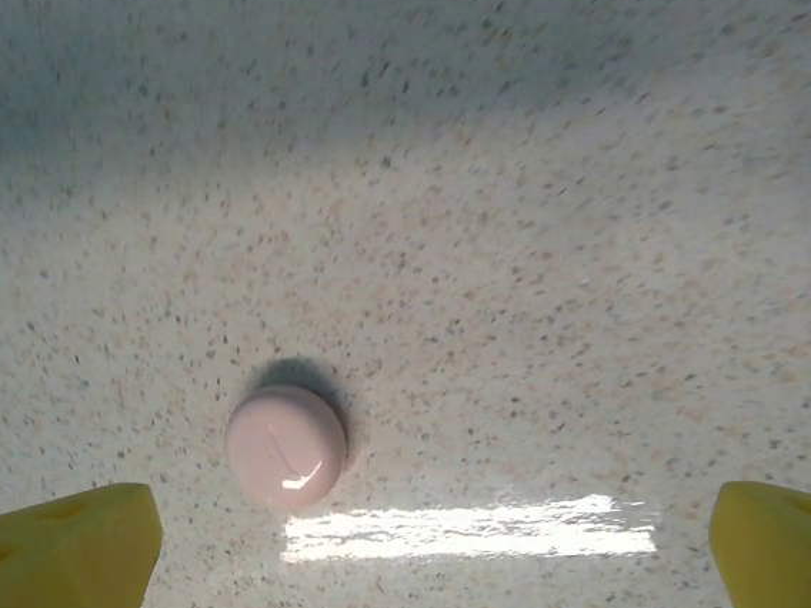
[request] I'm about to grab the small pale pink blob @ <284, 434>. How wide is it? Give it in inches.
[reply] Close to 1.8 inches.
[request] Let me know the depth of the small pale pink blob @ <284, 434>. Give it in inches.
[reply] It's roughly 8.4 inches from the lens.
